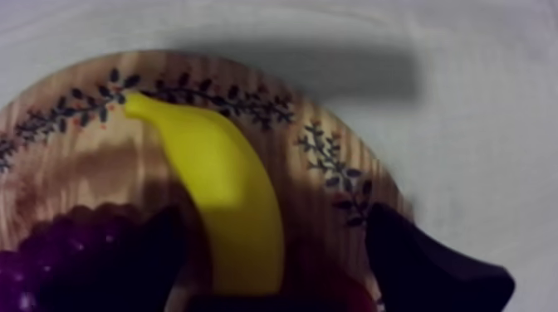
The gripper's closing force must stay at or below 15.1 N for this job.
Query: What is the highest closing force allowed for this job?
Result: 15.1 N
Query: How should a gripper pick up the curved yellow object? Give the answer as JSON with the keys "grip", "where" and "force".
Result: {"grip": "pinch across its width", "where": "near the middle", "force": "gentle"}
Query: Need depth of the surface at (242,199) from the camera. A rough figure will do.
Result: The surface at (242,199) sits about 123 mm away.
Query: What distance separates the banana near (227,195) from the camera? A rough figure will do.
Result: About 122 mm from the camera.
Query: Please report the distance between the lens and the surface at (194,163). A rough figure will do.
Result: Maybe 122 mm.
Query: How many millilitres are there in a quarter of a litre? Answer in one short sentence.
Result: There are 250 millilitres in a quarter of a litre.
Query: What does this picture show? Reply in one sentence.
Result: A robot gripper's dark fingers are over a round wooden plate holding a yellow banana and some purple grapes, on a pale cloth-like surface.
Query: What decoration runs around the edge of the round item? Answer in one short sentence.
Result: It has dark leafy sprigs with small red dots.
